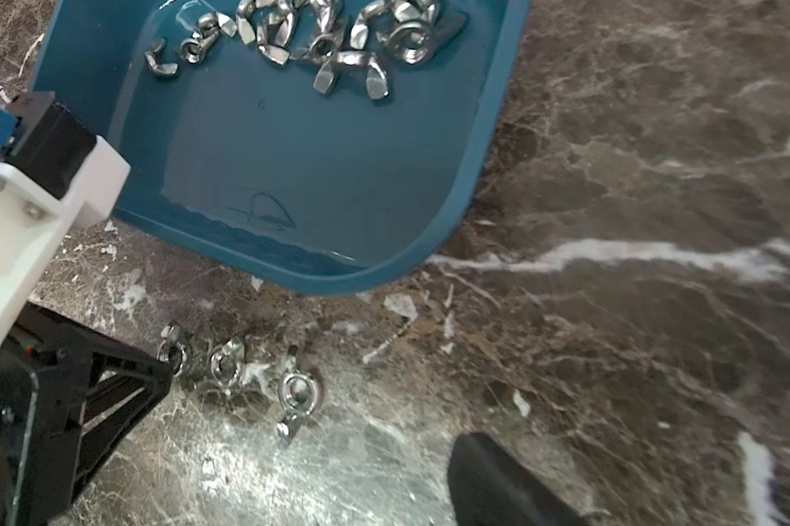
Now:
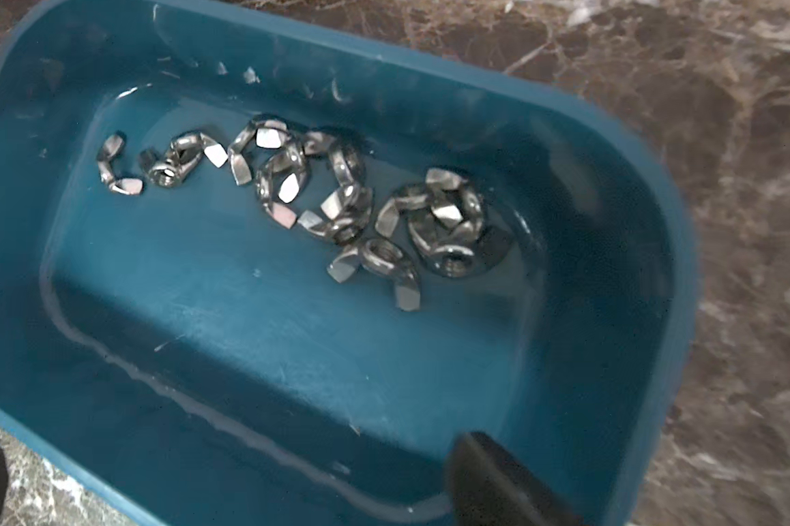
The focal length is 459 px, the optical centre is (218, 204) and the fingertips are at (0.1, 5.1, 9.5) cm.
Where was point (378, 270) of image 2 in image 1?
[352, 73]
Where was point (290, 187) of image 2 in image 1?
[283, 32]
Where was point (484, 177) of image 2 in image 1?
out of view
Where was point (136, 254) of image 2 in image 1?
[174, 118]
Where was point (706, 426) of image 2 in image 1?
[669, 135]
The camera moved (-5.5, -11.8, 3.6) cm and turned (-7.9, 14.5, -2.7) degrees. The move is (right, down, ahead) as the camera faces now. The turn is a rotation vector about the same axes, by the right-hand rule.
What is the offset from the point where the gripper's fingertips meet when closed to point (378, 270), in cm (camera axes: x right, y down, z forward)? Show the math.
Same point in image 1: (352, 73)
Lens distortion: small
With the camera's turn undone = (352, 73) rotated by (7.9, -14.5, 2.7) degrees = (243, 12)
Parallax in y = 12 − 270 = -258 px
Pixels from centre = 12 − 204 = -192 px
Depth = (focal length × move down − pixels from centre × move ahead) / parallax = (459 × (-11.8) − (-192) × 3.6) / (-258) = (-5416.2 − (-691.2)) / (-258) = -4725 / (-258) = 18.3 cm
Right of the camera = (x − centre x) × depth / focal length = (378 − 218) × 18.3 / 459 = 6.4 cm
Down from the camera = (y − centre y) × depth / focal length = (270 − 204) × 18.3 / 459 = 2.6 cm
From the fingertips = (right, down, depth) − fingertips = (6.4, 2.6, 18.3) − (0.1, 5.1, 9.5) = (6.3, -2.5, 8.8) cm
Would the fingertips close on that exact spot? no
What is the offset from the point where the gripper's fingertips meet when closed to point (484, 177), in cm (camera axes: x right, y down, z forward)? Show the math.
Same point in image 1: out of view, so can't triangulate
Depth ≈ 18.8 cm
Right of the camera = (x − centre x) × depth / focal length = (484 − 218) × 18.8 / 459 = 10.9 cm
Down from the camera = (y − centre y) × depth / focal length = (177 − 204) × 18.8 / 459 = -1.1 cm
From the fingertips = (right, down, depth) − fingertips = (10.9, -1.1, 18.8) − (0.1, 5.1, 9.5) = (10.8, -6.2, 9.3) cm
Would the fingertips close on that exact spot? no
